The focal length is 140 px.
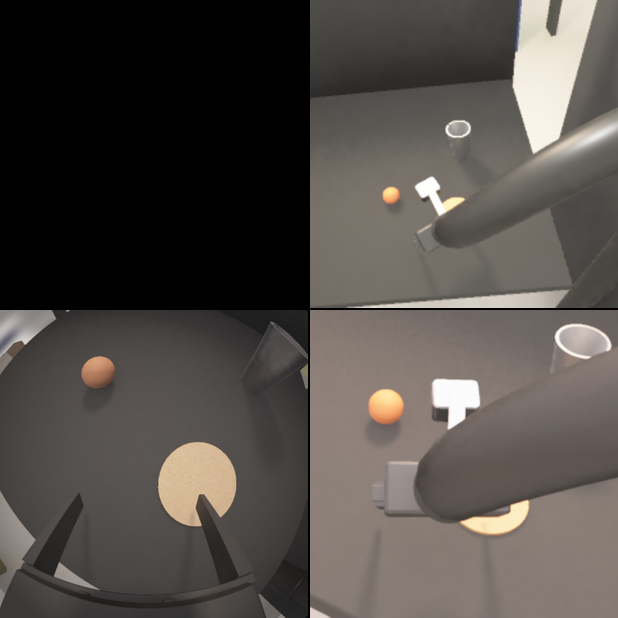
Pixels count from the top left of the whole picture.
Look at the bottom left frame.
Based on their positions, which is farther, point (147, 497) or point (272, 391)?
point (272, 391)

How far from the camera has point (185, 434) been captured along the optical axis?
0.146 meters

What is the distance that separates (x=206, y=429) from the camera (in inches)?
5.82

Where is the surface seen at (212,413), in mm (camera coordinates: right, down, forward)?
(72, -63, 151)

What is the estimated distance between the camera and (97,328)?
7.13 inches

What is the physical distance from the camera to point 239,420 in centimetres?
15.1

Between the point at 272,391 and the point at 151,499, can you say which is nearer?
the point at 151,499

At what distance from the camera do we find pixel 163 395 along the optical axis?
0.502 ft

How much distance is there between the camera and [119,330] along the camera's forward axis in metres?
0.177

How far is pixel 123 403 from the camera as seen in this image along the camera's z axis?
5.94 inches

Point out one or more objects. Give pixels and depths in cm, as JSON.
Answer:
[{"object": "coaster", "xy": [195, 478], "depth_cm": 13.6}, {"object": "cup", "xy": [262, 371], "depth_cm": 11.2}, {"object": "ball", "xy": [98, 372], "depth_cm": 11.9}]

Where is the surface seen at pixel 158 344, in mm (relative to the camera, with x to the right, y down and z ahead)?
(10, -200, 169)

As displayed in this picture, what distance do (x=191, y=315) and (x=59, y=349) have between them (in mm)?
341

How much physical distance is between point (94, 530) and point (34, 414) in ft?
0.650

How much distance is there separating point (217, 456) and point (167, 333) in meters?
0.247

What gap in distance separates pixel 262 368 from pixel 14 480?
0.396 meters

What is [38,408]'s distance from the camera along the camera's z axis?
5.93 inches
